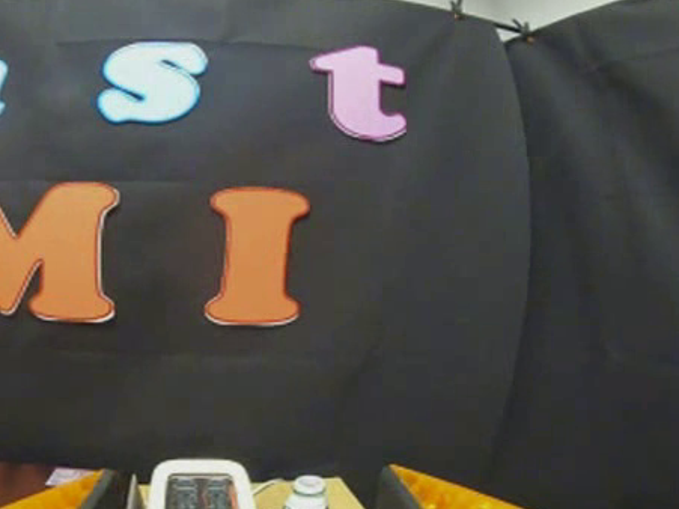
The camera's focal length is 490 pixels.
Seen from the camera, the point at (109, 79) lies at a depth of 85.9 cm.
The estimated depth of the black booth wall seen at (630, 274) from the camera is 92.6 cm.
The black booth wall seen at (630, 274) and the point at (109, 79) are 116.2 cm apart.
